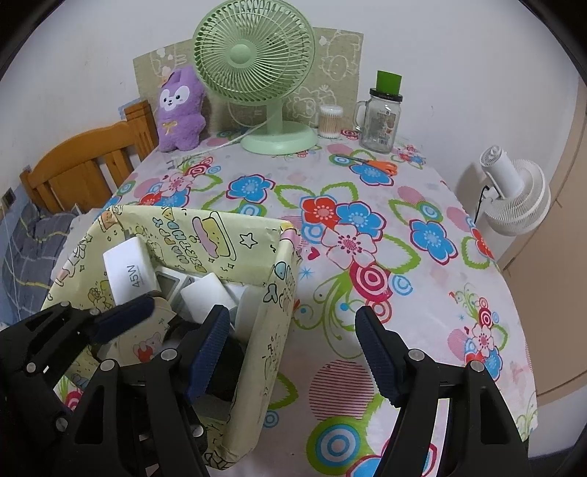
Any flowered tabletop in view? Yep.
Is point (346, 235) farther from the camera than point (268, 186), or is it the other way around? Point (268, 186).
